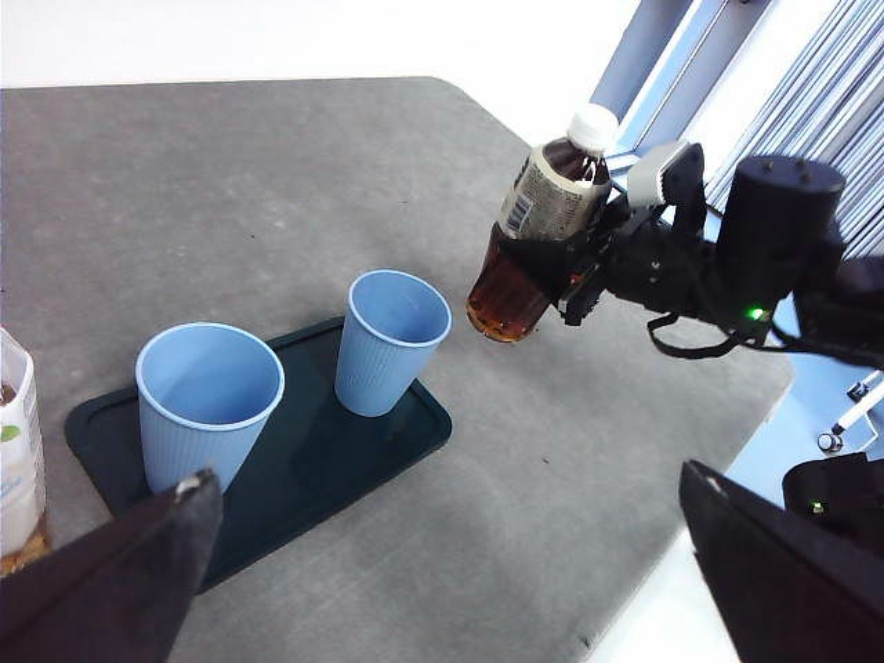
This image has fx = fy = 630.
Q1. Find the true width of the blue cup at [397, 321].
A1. roughly 7.2 centimeters

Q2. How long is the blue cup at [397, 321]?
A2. roughly 12.3 centimeters

